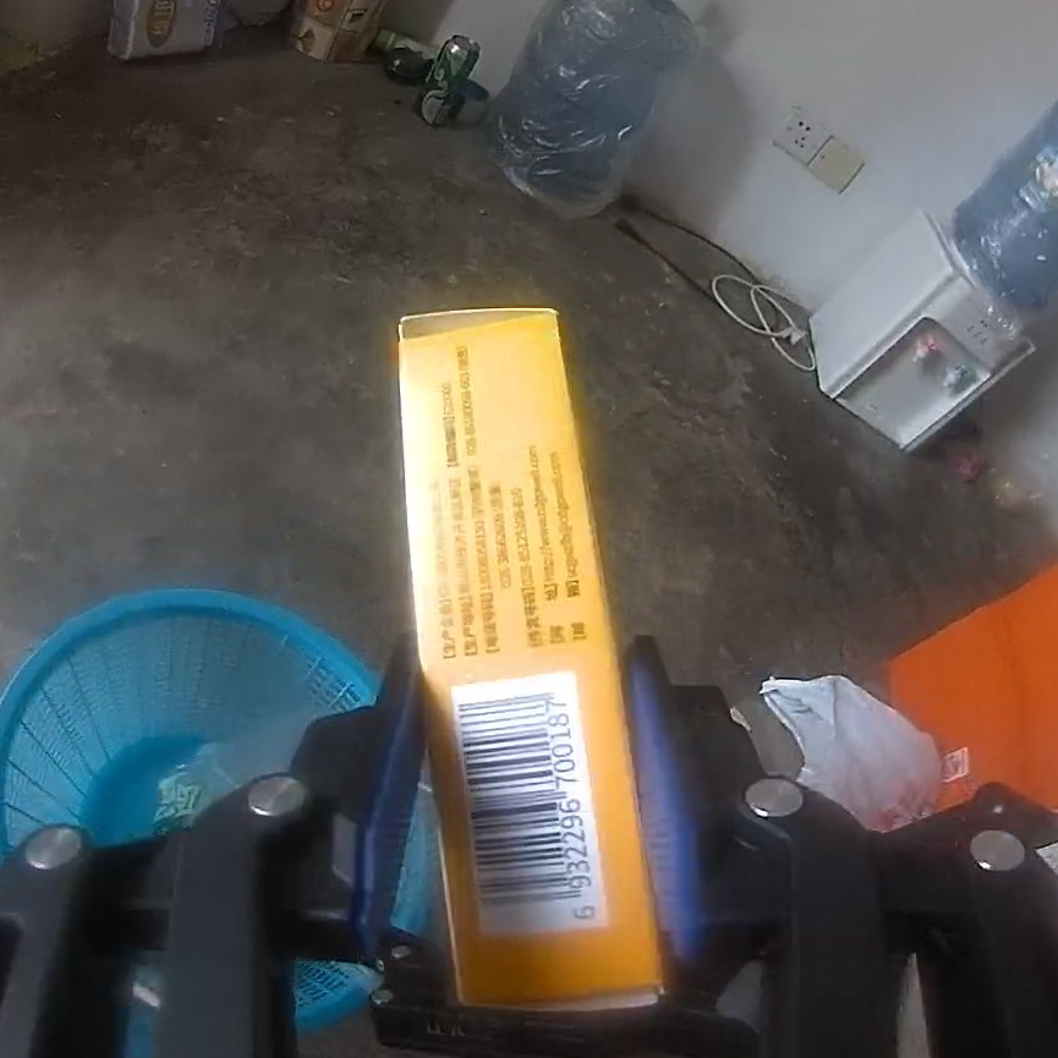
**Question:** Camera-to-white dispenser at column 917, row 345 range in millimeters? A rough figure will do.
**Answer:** 1158

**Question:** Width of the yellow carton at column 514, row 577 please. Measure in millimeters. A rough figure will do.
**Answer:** 28

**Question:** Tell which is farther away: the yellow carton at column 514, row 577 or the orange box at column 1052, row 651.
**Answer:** orange box

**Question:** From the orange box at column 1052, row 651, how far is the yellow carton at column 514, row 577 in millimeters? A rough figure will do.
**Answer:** 847

